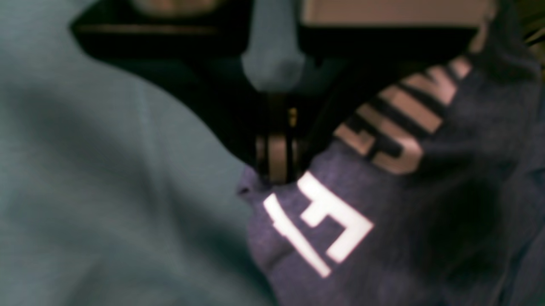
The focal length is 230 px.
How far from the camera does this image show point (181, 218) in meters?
0.121

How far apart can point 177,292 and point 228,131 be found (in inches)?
3.88

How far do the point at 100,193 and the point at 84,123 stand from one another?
0.034 m

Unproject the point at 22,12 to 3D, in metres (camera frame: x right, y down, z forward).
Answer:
(-0.120, -0.067, 0.102)

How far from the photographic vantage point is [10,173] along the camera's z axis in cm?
10.0

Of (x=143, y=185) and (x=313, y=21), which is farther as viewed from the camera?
(x=143, y=185)

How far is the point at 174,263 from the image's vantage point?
12.0 cm

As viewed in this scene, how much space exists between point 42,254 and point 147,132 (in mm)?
72

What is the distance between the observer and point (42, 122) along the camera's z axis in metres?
0.104

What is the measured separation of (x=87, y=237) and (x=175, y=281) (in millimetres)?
47

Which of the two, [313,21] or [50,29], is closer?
[313,21]

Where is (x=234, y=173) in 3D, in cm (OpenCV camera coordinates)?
(-2.2, 1.2, 12.9)

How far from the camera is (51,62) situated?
10.6 centimetres

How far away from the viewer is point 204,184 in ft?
0.410

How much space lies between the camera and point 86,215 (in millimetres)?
109

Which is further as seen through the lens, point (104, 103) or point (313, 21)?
point (104, 103)

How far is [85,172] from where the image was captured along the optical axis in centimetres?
10.9

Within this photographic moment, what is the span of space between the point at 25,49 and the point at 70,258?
10.0 centimetres

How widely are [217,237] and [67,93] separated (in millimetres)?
101

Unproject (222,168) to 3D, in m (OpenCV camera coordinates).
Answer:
(-0.029, 0.008, 0.128)

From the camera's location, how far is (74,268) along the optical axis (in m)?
0.107
